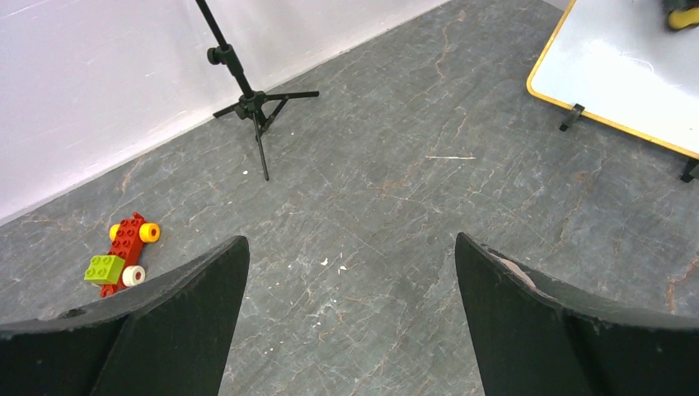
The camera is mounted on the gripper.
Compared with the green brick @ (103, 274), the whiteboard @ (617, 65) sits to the right in the photo.
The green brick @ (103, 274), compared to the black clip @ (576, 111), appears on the left side in the image.
